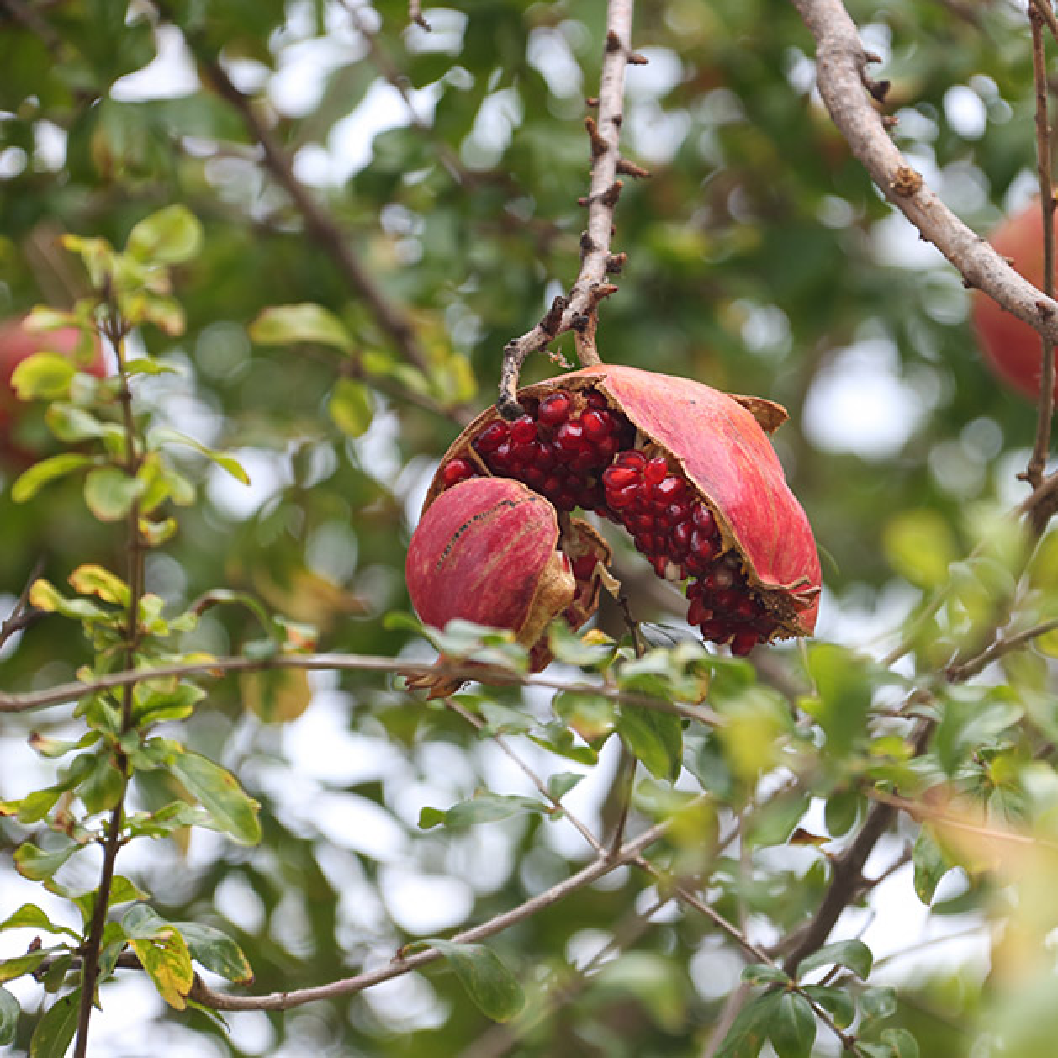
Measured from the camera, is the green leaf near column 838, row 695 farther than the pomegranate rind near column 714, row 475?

No.

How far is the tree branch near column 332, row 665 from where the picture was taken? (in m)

0.481 meters from the camera.

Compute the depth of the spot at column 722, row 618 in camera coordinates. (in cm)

59.3 centimeters, roughly.

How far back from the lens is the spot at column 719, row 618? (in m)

Around 0.593 meters.

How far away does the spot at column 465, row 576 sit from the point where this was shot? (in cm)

54.9 centimeters.

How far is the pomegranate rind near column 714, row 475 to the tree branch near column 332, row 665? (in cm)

Looks like 12.1 centimeters.

